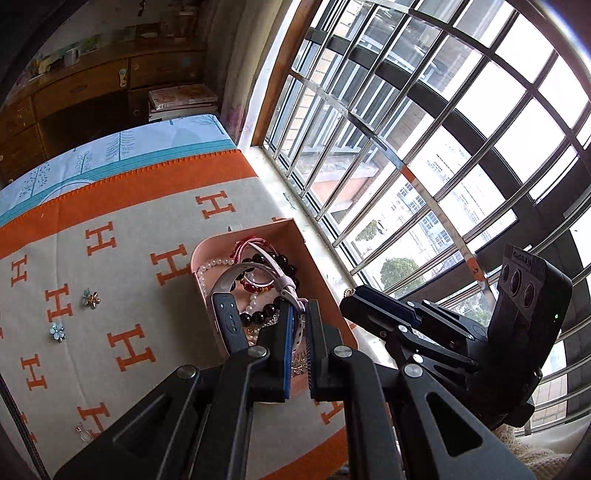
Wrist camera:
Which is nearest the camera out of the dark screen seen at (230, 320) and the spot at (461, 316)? dark screen seen at (230, 320)
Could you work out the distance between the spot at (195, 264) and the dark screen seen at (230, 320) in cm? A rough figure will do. 11
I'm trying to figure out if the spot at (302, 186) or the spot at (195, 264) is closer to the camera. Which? spot at (195, 264)
